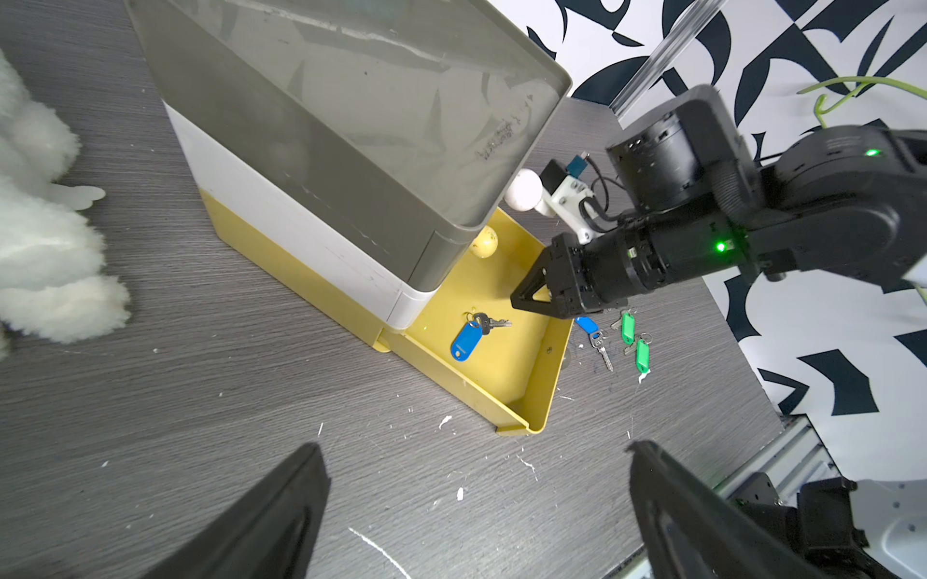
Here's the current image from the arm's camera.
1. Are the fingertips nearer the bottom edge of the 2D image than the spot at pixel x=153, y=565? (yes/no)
no
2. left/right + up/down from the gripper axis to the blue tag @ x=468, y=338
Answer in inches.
0.2 inches to the left and 5.3 inches down
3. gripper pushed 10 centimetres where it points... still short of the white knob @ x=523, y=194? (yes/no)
yes
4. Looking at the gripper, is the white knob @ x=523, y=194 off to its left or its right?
right
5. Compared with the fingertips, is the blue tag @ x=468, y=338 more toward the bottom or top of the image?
top
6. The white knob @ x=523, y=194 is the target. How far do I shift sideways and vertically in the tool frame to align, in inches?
1.4 inches to the right and 1.3 inches up
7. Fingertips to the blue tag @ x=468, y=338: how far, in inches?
10.8 inches
